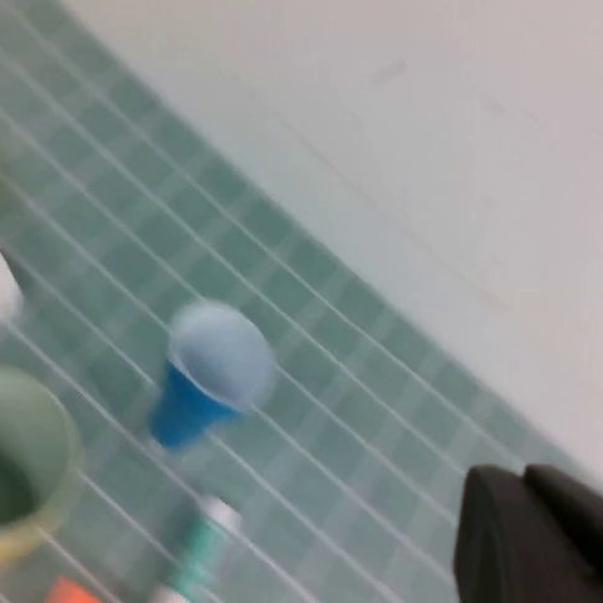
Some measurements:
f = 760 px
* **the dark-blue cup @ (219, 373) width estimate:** 5.4 cm
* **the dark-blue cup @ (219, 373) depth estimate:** 41.2 cm
